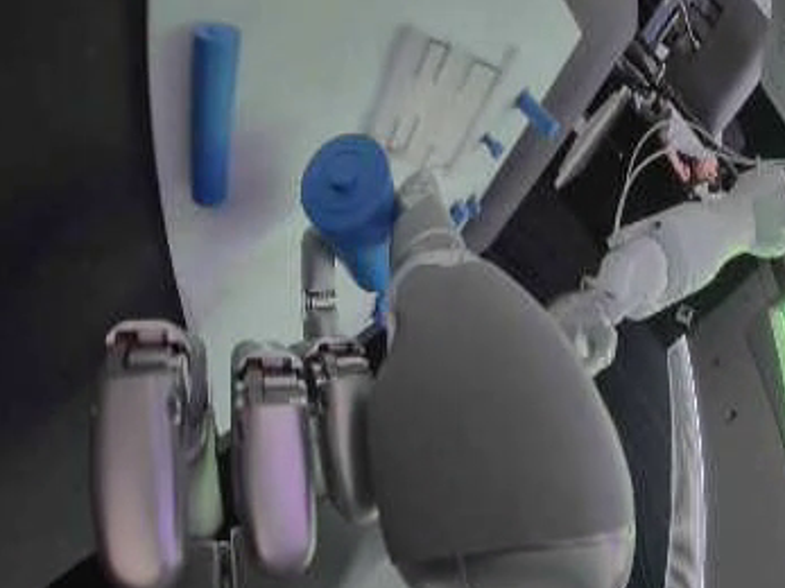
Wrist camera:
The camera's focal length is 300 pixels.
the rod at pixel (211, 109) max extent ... 47 mm
